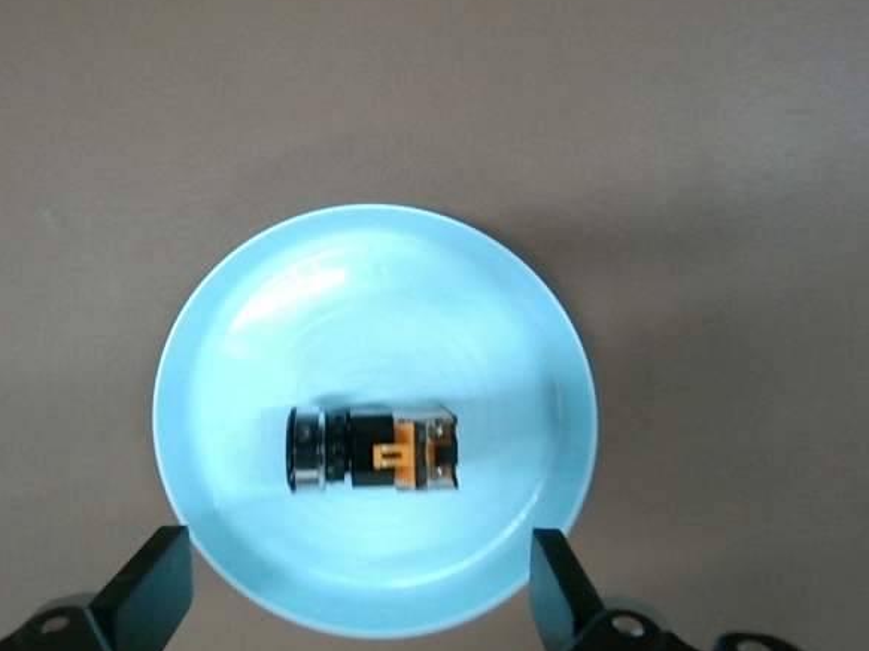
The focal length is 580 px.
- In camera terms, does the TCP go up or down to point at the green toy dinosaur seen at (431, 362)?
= not in the image
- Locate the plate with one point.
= (361, 276)
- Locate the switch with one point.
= (371, 449)
